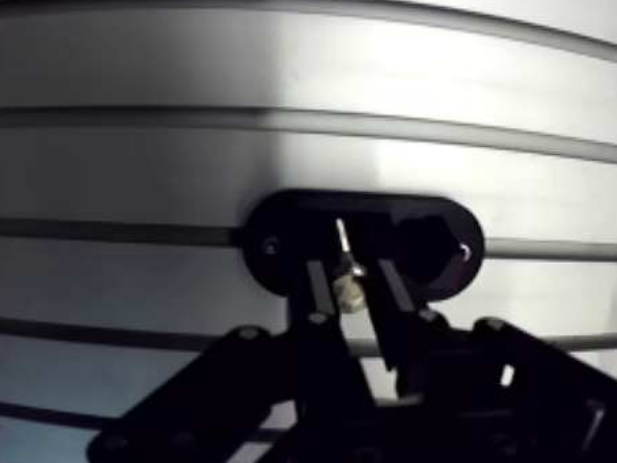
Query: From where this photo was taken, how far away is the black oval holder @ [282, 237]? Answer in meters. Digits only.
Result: 0.209
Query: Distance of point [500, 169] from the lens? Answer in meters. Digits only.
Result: 0.222
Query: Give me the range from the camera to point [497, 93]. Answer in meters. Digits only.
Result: 0.213
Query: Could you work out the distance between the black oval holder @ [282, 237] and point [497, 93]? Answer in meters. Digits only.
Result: 0.113
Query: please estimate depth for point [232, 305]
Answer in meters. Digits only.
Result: 0.225
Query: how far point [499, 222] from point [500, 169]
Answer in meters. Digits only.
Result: 0.024
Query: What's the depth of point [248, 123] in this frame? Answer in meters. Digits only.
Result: 0.212
